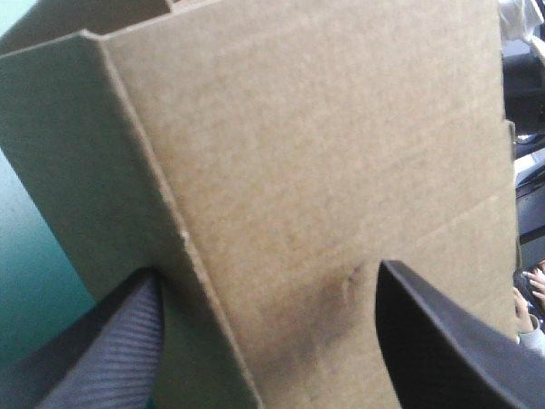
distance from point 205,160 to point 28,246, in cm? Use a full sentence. Measured in 3D, the distance from point 205,160 to point 28,246 is 29.1 centimetres.
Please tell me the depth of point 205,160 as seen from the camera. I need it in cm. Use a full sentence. Point 205,160 sits 9.8 centimetres from the camera.
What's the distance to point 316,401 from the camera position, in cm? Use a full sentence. The estimated depth of point 316,401 from the camera is 13.8 centimetres.
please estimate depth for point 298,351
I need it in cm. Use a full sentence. From the viewpoint of this photo, point 298,351 is 12.9 centimetres away.
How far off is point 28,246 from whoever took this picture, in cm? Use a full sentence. The distance from the camera to point 28,246 is 33.3 centimetres.
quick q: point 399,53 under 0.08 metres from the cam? Nope
